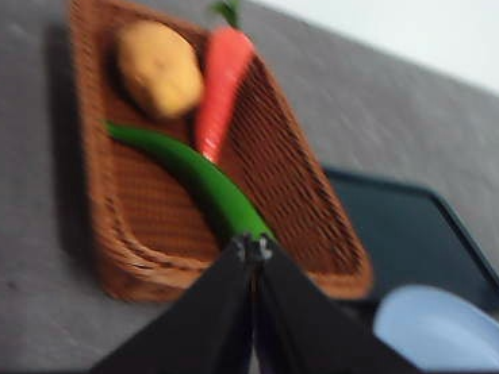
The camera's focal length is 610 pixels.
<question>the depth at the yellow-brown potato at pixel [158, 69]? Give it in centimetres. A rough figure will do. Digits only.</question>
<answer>47</answer>
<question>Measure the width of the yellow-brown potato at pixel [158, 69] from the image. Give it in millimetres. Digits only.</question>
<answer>63</answer>
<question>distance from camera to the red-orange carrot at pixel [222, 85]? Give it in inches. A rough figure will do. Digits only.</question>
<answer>20</answer>
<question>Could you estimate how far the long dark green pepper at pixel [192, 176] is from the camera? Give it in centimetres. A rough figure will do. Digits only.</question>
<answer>44</answer>
